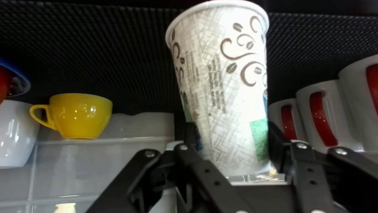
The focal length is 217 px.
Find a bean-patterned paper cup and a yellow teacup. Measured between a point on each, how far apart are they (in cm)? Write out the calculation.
Bean-patterned paper cup: at (221, 80), depth ≈ 13.3 cm
Yellow teacup: at (81, 115), depth ≈ 32.1 cm
Gap across the image ≈ 18.2 cm
Depth gap = 32.1 - 13.3 = 18.8 cm
Distance = √(gap across the image² + depth gap²) = √(18.2² + 18.8²) = 26.2 cm
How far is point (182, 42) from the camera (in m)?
0.147
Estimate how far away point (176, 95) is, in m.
0.336
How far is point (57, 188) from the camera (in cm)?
39.4
